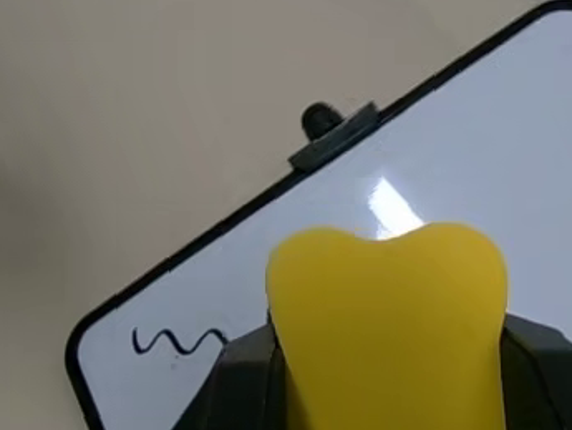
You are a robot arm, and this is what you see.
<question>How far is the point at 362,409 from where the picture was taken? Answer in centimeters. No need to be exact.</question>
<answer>Roughly 8 cm from the viewpoint.</answer>
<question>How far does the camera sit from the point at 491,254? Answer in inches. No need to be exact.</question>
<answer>Looks like 4 in.</answer>
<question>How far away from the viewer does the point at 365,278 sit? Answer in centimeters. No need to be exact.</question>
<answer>Somewhere near 9 cm.</answer>
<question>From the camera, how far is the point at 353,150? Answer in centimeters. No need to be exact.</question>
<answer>It's 20 cm away.</answer>
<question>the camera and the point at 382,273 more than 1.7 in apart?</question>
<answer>Yes</answer>
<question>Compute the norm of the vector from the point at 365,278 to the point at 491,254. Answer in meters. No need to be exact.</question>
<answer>I'd say 0.02 m.</answer>
